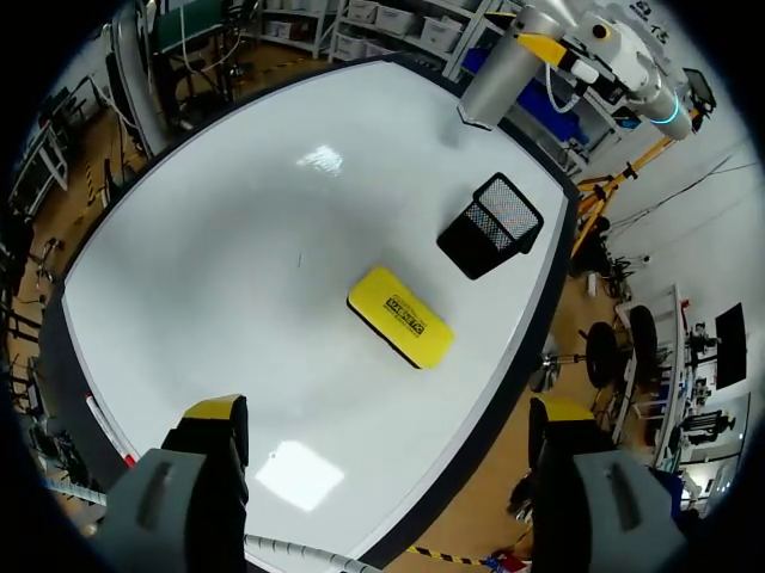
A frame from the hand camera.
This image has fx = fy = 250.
From one end to the other, the yellow eraser at column 380, row 299 is roughly 110 mm.
The yellow eraser at column 380, row 299 has a depth from the camera of 243 mm.
For the yellow eraser at column 380, row 299, the width is 52 mm.
